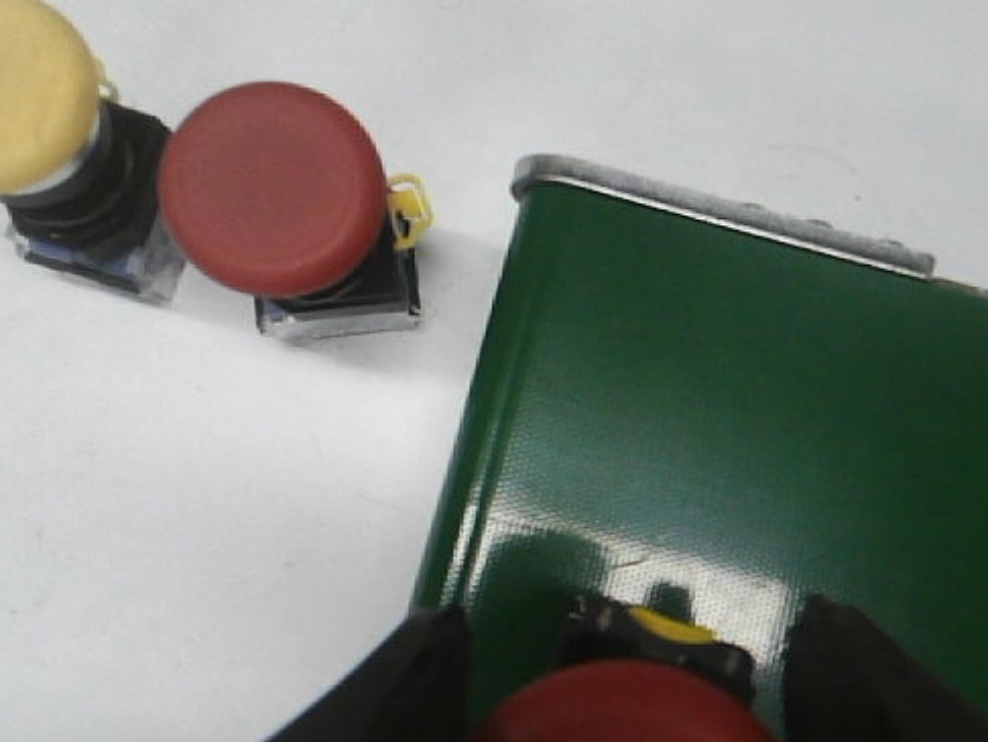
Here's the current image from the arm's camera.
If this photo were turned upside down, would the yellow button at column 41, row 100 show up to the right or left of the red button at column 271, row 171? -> right
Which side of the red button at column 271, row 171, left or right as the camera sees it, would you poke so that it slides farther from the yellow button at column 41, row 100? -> left
